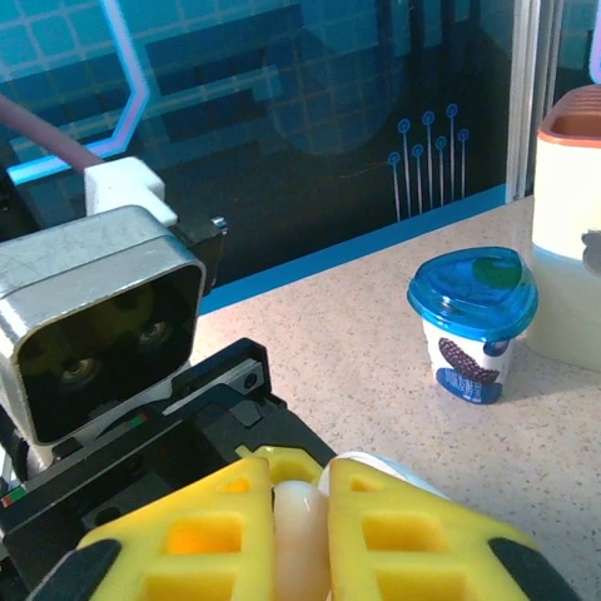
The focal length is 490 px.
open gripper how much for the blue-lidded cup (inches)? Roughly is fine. 4 in
